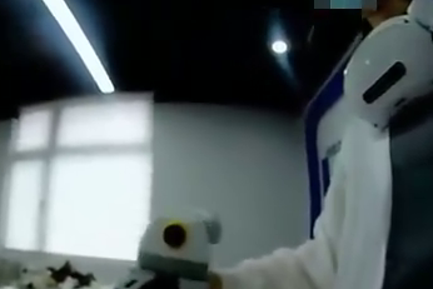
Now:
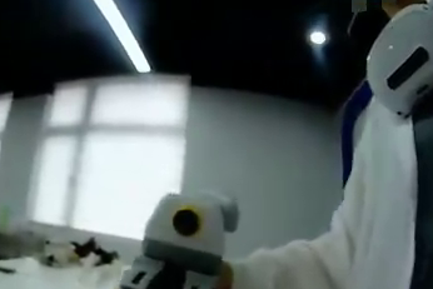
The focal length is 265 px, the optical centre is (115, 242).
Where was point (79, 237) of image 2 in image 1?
[54, 261]
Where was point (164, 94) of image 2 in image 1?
[128, 113]
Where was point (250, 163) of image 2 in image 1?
[217, 174]
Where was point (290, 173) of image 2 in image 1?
[257, 180]
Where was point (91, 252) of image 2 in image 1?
[68, 276]
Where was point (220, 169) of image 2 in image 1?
[188, 183]
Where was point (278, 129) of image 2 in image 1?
[242, 138]
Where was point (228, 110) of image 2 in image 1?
[192, 124]
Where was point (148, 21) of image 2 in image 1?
[111, 41]
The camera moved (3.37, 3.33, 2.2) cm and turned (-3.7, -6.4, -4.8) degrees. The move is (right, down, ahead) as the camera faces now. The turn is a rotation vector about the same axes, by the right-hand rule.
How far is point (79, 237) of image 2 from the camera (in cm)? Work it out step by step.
In image 1: (54, 261)
Lens distortion: small
With the camera's turn undone = (54, 261) rotated by (3.7, 6.4, 4.8) degrees = (84, 240)
Parallax in x = 84 − 79 = 5 px, too small to triangulate
Depth ≈ 267.1 cm
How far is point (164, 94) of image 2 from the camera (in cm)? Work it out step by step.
In image 1: (128, 113)
Lens distortion: too large to triangulate
Depth ≈ 231.5 cm
